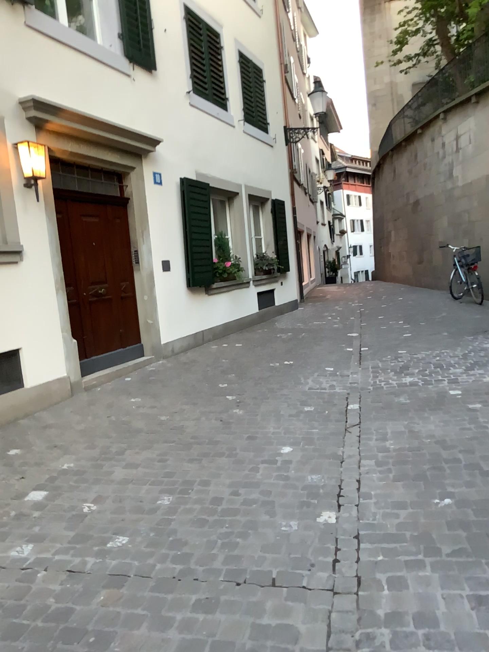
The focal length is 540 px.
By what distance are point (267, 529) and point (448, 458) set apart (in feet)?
4.13

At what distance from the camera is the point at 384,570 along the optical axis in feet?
7.23

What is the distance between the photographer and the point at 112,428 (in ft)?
13.8

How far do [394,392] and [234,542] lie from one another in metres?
2.59

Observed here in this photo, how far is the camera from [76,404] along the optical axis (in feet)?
16.1

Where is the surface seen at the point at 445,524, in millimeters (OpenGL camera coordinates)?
(929, -945, -2484)

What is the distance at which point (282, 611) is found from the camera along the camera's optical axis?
6.61ft

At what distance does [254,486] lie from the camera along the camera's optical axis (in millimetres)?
3084

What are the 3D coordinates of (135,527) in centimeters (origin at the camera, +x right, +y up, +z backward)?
(-54, -104, -269)

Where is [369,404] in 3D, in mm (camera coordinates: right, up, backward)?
(1027, -702, -4410)

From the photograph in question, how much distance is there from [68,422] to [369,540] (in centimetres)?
279

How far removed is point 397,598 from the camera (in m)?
2.02

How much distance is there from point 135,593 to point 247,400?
2721 mm

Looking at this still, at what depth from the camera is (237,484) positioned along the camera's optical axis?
10.3ft

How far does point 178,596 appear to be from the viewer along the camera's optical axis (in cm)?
213

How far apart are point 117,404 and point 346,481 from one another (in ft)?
8.07

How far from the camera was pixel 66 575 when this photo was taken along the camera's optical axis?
231 cm
